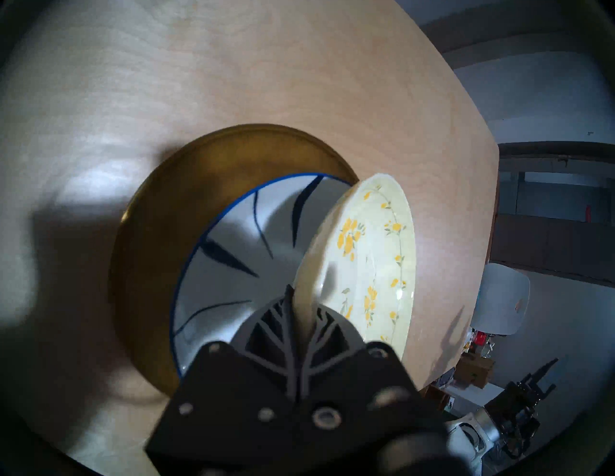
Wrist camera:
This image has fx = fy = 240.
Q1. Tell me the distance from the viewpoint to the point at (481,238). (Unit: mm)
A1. 514

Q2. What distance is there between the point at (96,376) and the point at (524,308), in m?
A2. 1.846

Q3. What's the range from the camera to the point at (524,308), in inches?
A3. 45.9

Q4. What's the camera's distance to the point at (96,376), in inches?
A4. 4.9

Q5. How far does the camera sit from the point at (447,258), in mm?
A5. 402

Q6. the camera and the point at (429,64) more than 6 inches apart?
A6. yes

